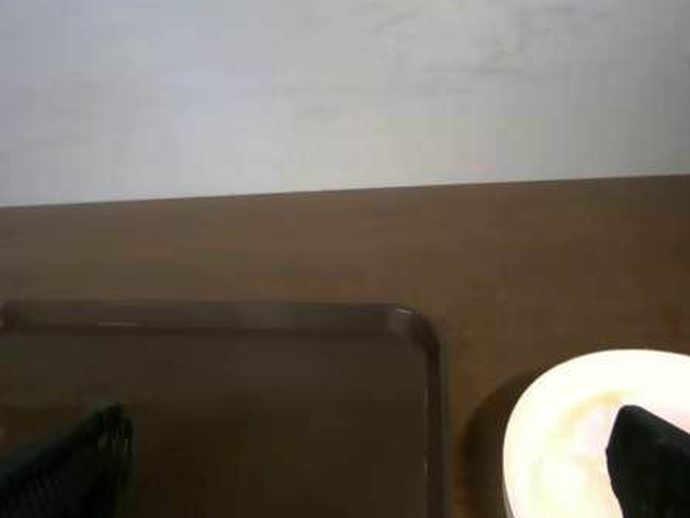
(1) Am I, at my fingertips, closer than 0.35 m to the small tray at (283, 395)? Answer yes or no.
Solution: yes
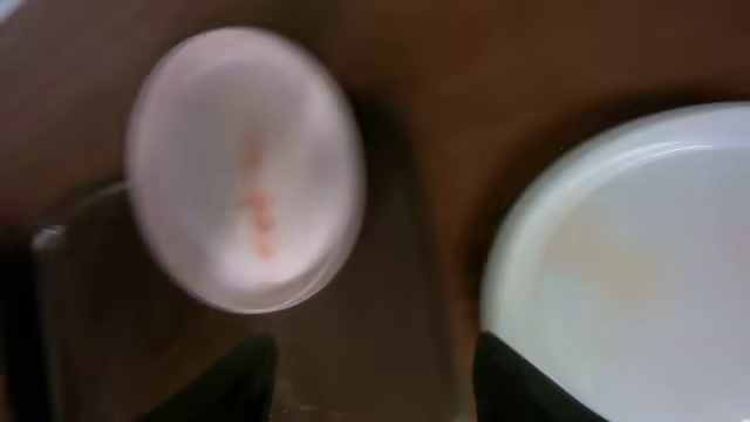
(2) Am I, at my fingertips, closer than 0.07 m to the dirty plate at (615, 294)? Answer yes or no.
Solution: no
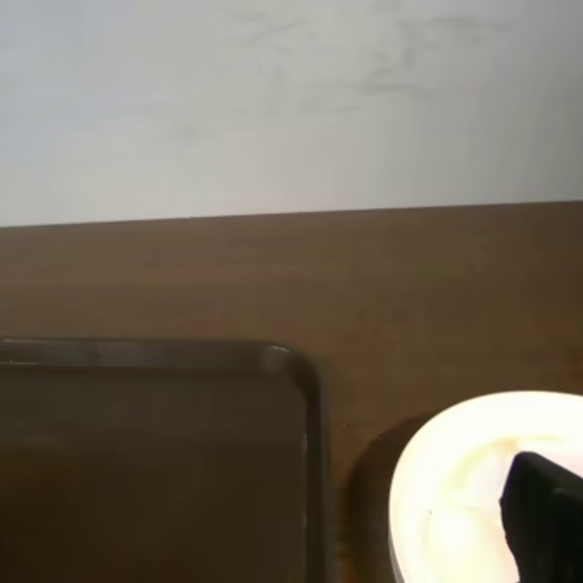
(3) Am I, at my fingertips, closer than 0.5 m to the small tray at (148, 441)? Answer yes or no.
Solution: yes
